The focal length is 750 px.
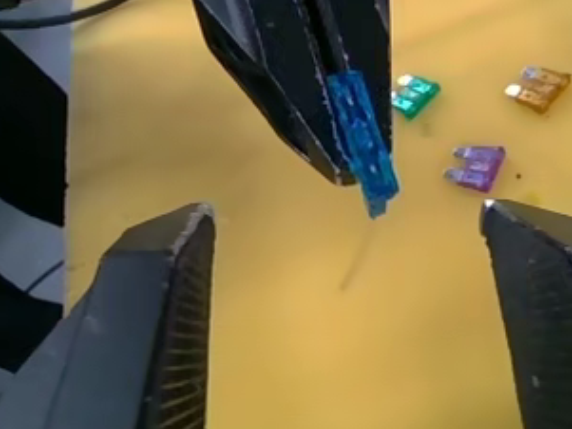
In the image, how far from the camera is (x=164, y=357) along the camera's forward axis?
0.07m

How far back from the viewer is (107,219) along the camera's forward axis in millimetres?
340

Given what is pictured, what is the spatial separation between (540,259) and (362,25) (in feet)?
0.16

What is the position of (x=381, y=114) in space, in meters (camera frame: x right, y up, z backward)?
(0.013, 0.014, -0.106)

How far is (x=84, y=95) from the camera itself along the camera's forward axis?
0.40 m

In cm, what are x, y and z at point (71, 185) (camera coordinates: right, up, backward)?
(-10.4, 1.4, -36.2)

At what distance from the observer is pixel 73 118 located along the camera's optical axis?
0.39 m

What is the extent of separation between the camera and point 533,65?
0.29 m

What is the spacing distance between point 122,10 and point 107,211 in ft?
0.47

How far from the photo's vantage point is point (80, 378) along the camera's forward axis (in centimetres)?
6.4

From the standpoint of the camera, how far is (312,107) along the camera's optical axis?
106 mm

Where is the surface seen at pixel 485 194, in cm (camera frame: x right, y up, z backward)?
(7.2, 0.7, -27.1)

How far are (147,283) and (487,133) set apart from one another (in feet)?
0.78

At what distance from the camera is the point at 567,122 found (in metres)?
0.28

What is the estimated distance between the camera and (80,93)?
15.61 inches
